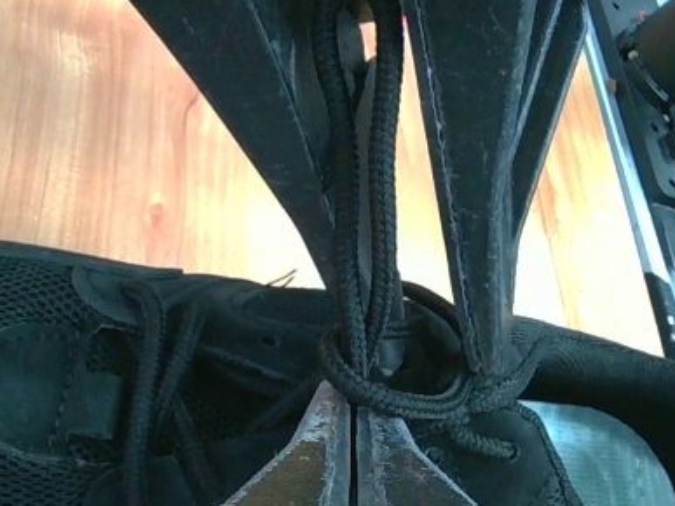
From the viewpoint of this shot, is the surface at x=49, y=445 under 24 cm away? Yep.
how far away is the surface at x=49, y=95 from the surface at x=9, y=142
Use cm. Roughly 2.5 cm.
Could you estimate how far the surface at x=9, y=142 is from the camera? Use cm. Roughly 24.5 cm.
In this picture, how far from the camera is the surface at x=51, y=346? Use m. Roughly 0.149 m.
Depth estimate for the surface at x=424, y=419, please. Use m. Roughly 0.137 m.
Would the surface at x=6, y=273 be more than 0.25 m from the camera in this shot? Nope.
